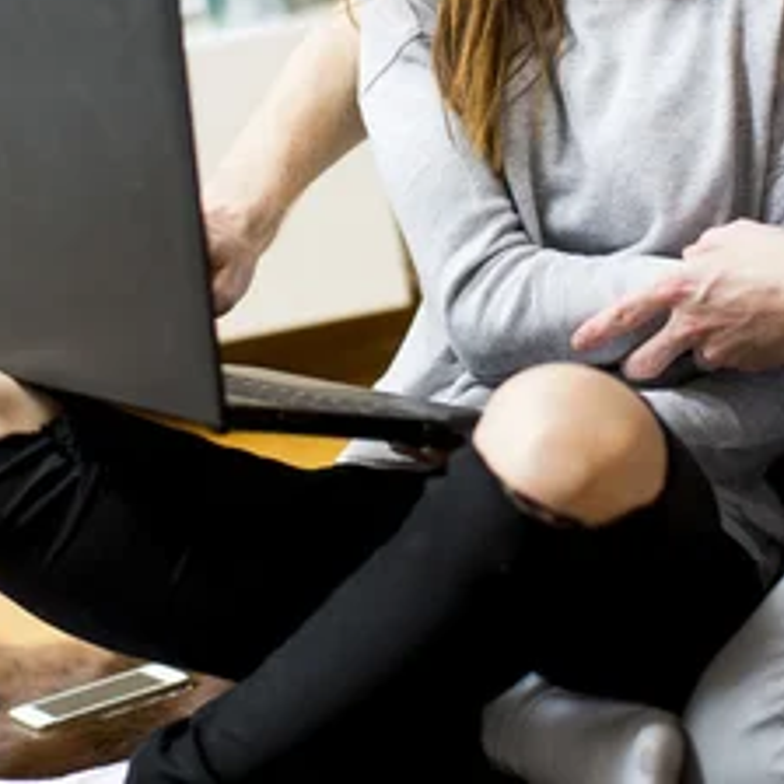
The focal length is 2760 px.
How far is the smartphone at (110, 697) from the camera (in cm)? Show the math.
Edge pixels: (18, 725), (180, 670)
Real size across the line of sight ≈ 14.1 cm
Apparent size = √((180 - 18)² + (725 - 670)²) = 171 px
Distance from the camera = focal length · real size / apparent size = 2760 · 14.1 / 171 = 227.6 cm
